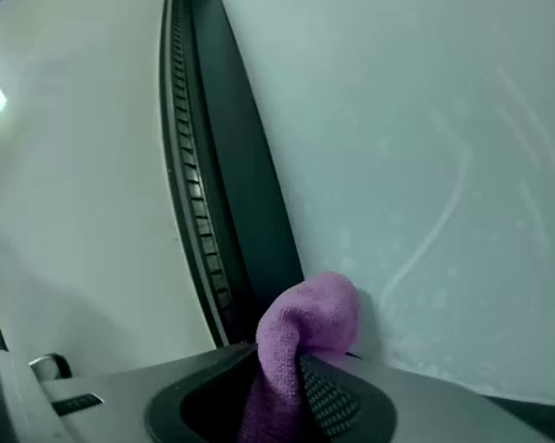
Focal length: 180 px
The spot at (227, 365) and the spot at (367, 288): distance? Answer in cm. 9.0
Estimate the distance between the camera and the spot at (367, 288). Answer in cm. 10.2
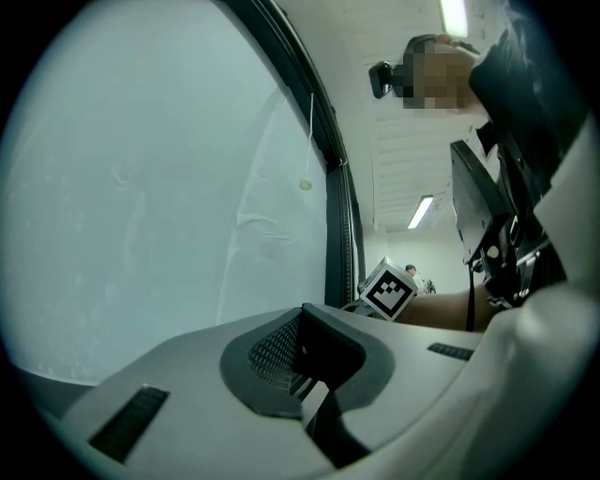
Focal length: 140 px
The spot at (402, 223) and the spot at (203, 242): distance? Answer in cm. 430.0
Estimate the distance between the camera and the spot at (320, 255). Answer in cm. 44.6
